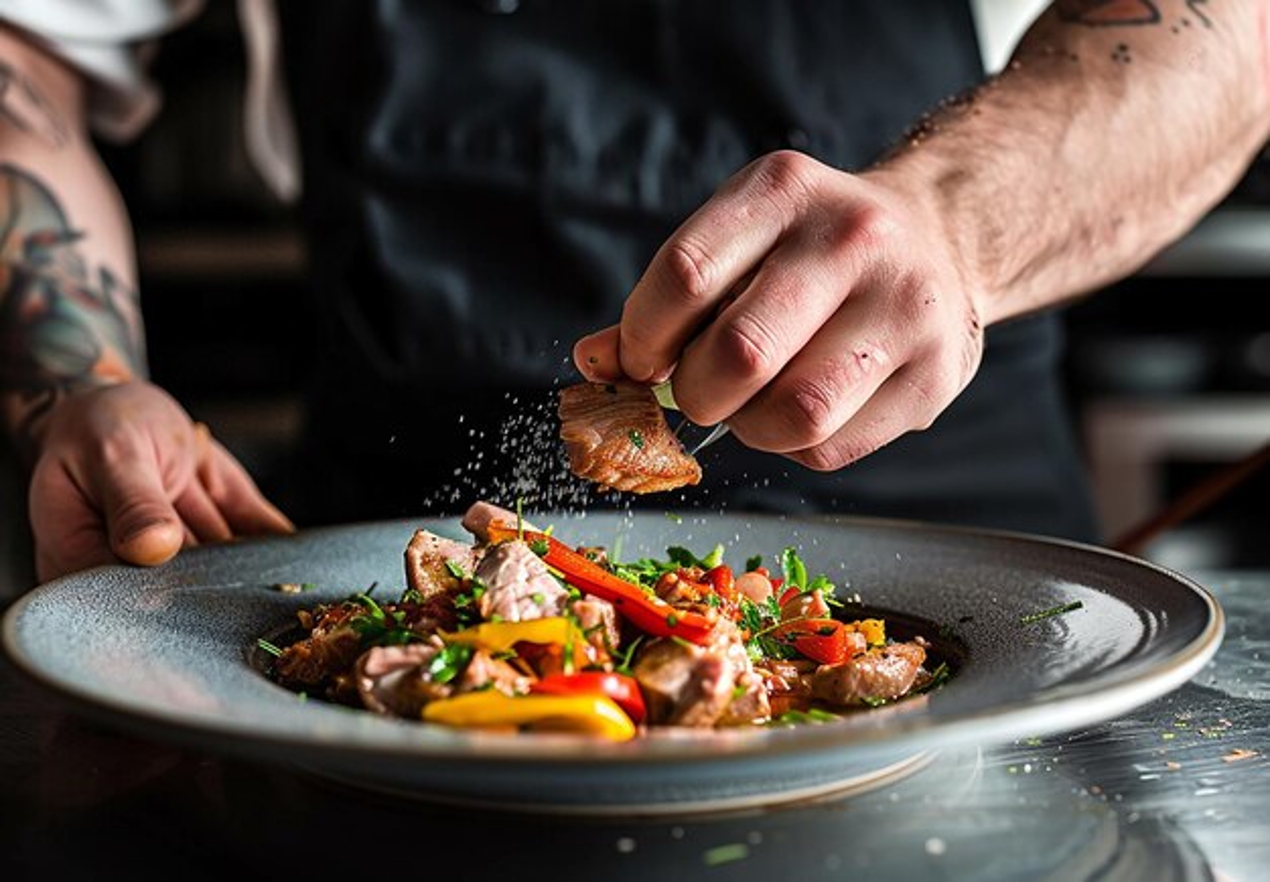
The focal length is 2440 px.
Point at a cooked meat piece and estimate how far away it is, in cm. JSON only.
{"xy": [623, 438], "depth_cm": 63.3}
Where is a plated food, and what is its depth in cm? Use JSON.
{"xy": [599, 637], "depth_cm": 60.4}
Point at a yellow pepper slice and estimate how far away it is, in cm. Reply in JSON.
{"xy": [534, 712], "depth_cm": 54.4}
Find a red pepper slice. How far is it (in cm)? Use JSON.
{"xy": [613, 589], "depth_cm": 62.4}
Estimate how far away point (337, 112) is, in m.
0.911
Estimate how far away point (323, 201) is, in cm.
91.2
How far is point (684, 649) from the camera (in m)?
0.588
